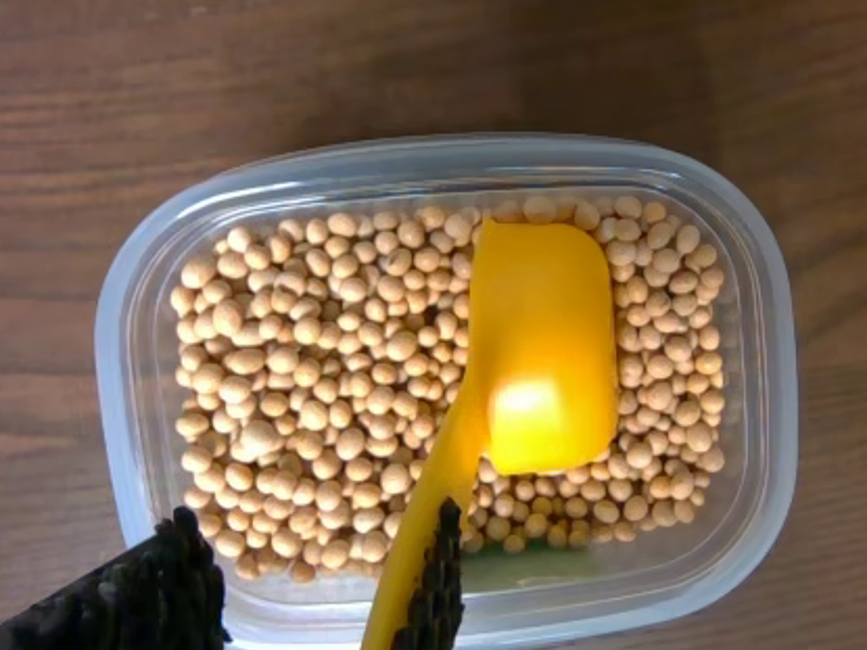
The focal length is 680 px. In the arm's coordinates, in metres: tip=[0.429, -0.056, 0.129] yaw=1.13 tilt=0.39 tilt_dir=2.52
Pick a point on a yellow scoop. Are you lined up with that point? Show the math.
Yellow scoop: pixel (533, 406)
Where the gripper would land: (515, 461)
Error right in the picture ≈ 0.003 m
Error up in the picture ≈ 0.014 m
Picture right, in the arm's axes = (cos(yaw), sin(yaw)) = (cos(1.13), sin(1.13)) = (0.427, 0.904)
Picture up, in the arm's axes = (-sin(yaw), cos(yaw)) = (-0.904, 0.427)
Move = error right × picture right + error up × picture up = 0.003 × (0.427, 0.904) + 0.014 × (-0.904, 0.427) = (-0.011, 0.009) m
Goal = tip + move = (0.429, -0.056) + (-0.011, 0.009) = (0.418, -0.047) m
Distance to move = √((-0.011)² + 0.009²) = 0.014 m
Lined up (within 0.02 m)? 0.014 < 0.02, so yes
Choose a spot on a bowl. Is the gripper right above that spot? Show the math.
Bowl: pixel (548, 596)
Where the gripper would land: (515, 461)
Error right in the picture ≈ 0.008 m
Error up in the picture ≈ -0.036 m
Picture right, in the arm's axes = (cos(yaw), sin(yaw)) = (cos(1.13), sin(1.13)) = (0.427, 0.904)
Picture up, in the arm's axes = (-sin(yaw), cos(yaw)) = (-0.904, 0.427)
Move = error right × picture right + error up × picture up = 0.008 × (0.427, 0.904) + (-0.036) × (-0.904, 0.427) = (0.036, -0.008) m
Goal = tip + move = (0.429, -0.056) + (0.036, -0.008) = (0.465, -0.064) m
Distance to move = √(0.036² + (-0.008)²) = 0.037 m
Lined up (within 0.02 m)? 0.037 ≥ 0.02, so no
